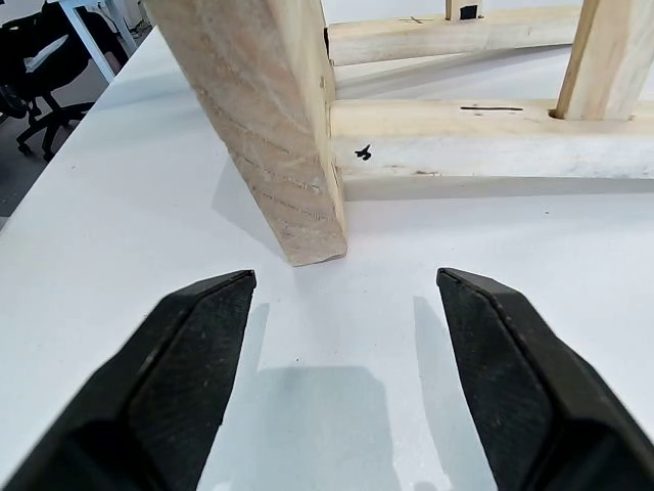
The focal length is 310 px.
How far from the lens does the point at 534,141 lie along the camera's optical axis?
0.125m

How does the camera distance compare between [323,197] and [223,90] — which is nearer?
[223,90]

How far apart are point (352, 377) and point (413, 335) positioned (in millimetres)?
28

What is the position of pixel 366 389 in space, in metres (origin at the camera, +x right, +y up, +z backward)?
(0.009, -0.044, -0.106)

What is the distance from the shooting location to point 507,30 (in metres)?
0.233

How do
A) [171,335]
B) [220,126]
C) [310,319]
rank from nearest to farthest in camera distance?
1. [171,335]
2. [220,126]
3. [310,319]

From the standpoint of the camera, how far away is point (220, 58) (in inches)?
3.06

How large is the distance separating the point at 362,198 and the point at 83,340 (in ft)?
0.456

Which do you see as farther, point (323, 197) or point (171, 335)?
point (323, 197)

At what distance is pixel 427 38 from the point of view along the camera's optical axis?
23.4 centimetres

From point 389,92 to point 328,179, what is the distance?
0.166 m

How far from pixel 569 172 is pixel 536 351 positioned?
4.45 inches

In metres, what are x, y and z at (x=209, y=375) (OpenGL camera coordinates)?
(-0.031, -0.027, -0.074)

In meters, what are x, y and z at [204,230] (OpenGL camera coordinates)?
(-0.070, 0.015, -0.160)

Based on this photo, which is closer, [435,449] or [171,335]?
[171,335]

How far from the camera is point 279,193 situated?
0.110m

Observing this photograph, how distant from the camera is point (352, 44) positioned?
23.4 cm

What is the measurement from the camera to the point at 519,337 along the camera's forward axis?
0.200ft

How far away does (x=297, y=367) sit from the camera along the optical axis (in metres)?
0.113

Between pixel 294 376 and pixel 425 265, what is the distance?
69mm

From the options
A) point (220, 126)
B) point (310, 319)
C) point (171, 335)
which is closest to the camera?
point (171, 335)

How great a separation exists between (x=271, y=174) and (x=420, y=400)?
0.293 ft

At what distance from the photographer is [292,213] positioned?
118 millimetres
